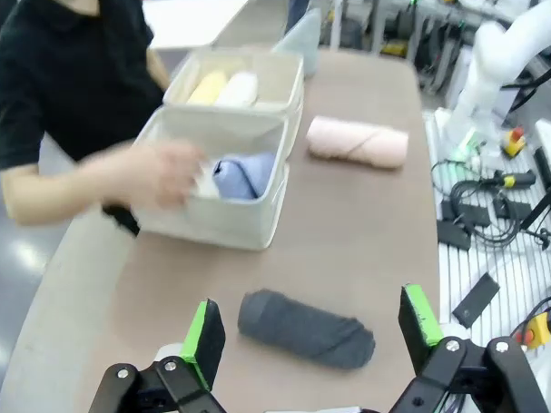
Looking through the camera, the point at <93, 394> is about 44.1 centimeters away.
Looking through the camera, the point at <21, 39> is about 39.6 centimeters away.
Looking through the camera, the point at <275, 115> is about 61.5 centimeters away.
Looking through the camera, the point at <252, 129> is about 65.2 centimeters away.
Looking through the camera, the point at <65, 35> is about 46.6 centimeters away.
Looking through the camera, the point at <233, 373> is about 47.6 centimeters away.
